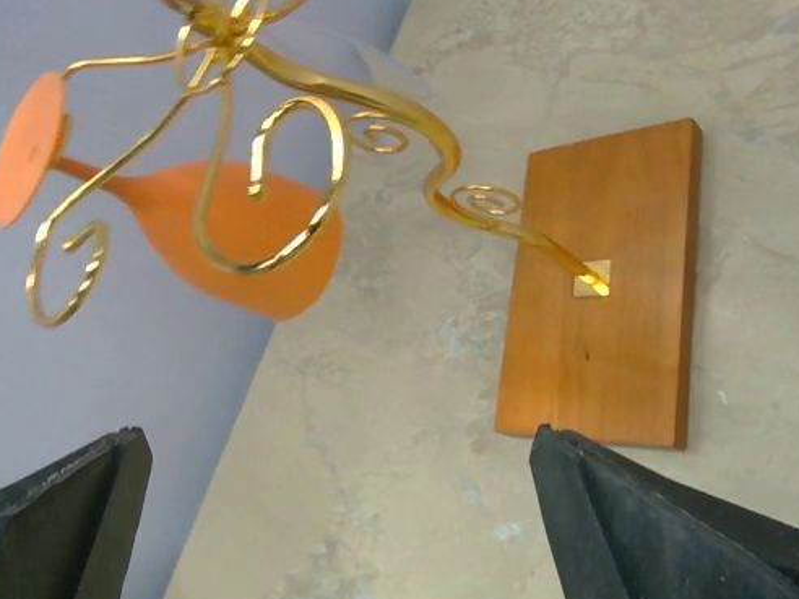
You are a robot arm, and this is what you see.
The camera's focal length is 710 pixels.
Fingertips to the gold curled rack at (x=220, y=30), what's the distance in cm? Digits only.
18.8
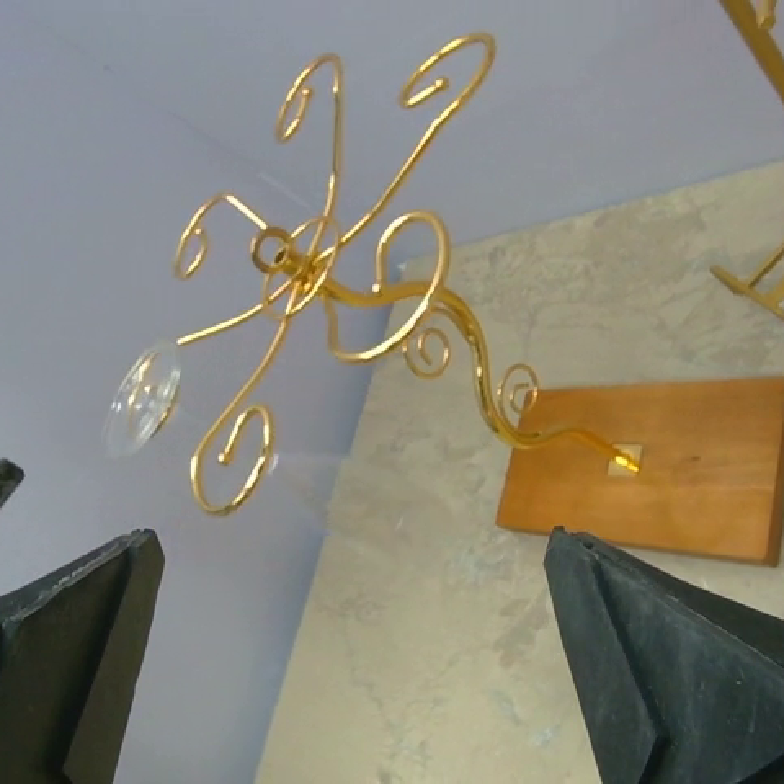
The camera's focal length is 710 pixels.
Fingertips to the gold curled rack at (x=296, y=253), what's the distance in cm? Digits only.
21.9
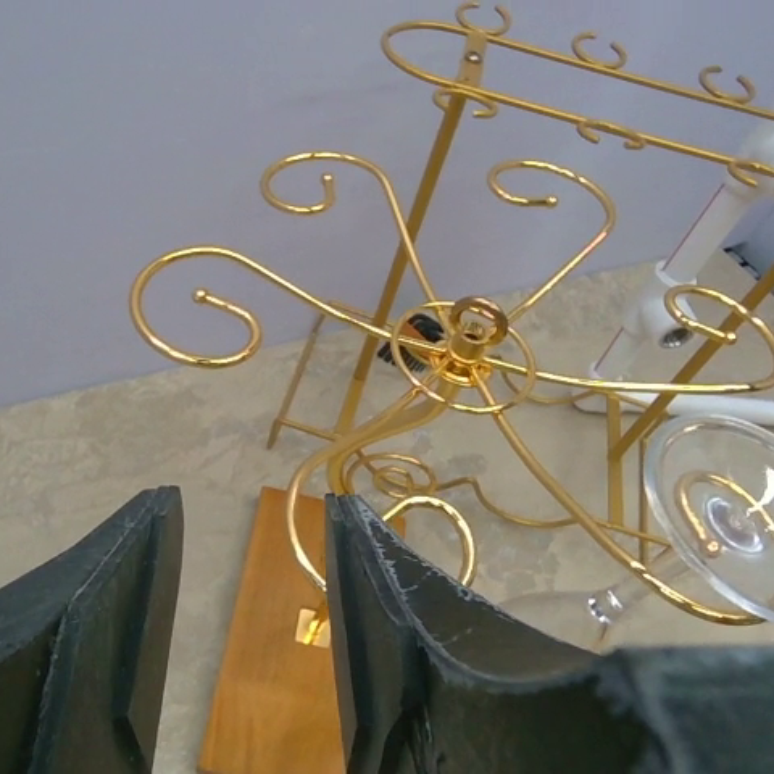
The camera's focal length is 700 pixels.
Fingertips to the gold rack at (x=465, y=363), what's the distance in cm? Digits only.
14.4
